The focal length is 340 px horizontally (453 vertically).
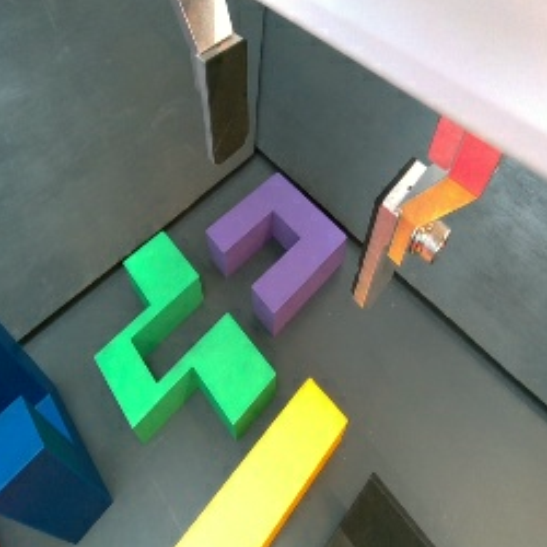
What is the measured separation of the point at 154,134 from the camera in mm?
361

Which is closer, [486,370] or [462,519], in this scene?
[462,519]

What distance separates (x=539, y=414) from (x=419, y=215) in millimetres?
272

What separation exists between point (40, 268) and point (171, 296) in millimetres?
126

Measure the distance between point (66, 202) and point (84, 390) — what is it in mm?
133

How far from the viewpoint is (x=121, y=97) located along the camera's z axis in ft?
1.120

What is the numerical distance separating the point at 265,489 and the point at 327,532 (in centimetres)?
6.0

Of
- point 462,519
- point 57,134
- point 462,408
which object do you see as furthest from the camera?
point 57,134

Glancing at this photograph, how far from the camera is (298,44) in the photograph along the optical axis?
15.89 inches

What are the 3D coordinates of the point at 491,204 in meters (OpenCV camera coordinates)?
(0.195, -0.046, 0.306)

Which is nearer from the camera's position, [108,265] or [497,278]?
[497,278]

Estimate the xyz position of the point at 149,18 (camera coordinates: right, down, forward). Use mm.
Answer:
(-129, -199, 353)

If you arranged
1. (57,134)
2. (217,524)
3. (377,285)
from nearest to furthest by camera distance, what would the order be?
1. (377,285)
2. (217,524)
3. (57,134)

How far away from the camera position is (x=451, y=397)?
0.965 ft

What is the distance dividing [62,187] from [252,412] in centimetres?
23.6

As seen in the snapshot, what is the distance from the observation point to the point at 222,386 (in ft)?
0.867

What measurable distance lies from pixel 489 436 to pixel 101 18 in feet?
1.475

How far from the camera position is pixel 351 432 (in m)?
0.279

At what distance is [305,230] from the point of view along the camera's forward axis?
1.114 feet

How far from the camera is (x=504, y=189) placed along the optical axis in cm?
30.2

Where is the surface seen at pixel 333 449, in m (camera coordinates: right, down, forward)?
(0.046, 0.101, 0.261)

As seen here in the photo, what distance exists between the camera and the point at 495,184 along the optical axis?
1.000 ft

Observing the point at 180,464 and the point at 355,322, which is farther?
the point at 355,322
